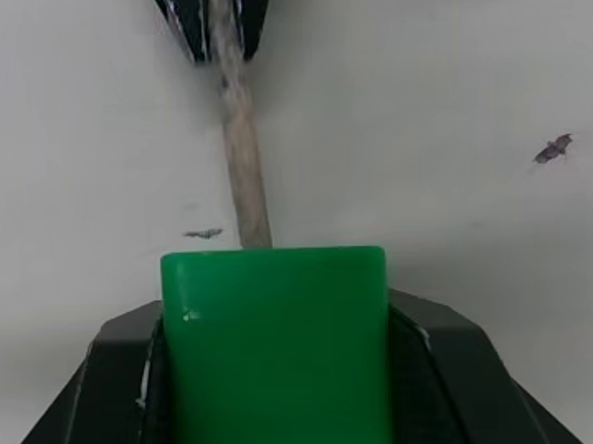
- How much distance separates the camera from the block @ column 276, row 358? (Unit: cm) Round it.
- 8cm.
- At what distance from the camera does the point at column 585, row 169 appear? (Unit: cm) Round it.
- 12cm.
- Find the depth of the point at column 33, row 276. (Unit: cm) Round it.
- 11cm.
